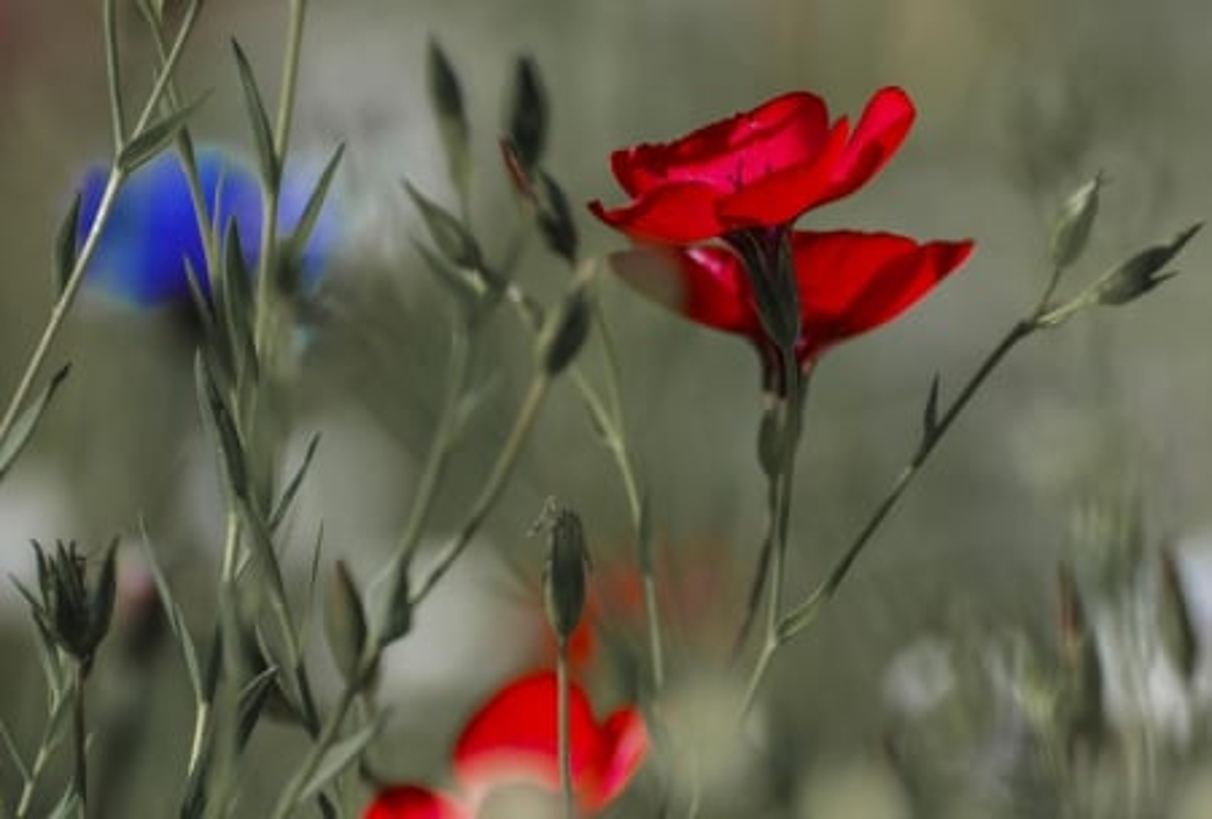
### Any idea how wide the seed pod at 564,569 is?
4 mm.

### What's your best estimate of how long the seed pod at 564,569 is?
13 mm.

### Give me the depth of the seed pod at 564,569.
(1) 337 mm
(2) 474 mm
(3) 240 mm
(2) 474 mm

